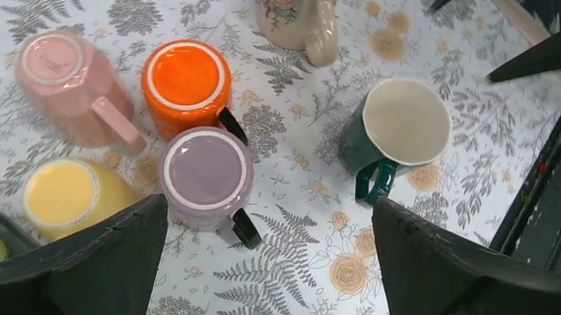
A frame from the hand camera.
Prompt: If I draw an arrow from the salmon-pink mug at pixel (68, 79) to the gripper, does it point left or right?
Response: right

Prompt: If this photo were rotated a quarter turn clockwise, would the dark teal mug at pixel (396, 132) end up above or below the handle at pixel (104, 107)?
Response: below

Prompt: If you spun the picture half a turn, which of the dark teal mug at pixel (396, 132) or the salmon-pink mug at pixel (68, 79) would sit higher in the frame?
Response: the dark teal mug

Prompt: Going sideways from the right border of the picture to the dark teal mug at pixel (396, 132), would the path cross the salmon-pink mug at pixel (68, 79)'s horizontal position?
Response: no

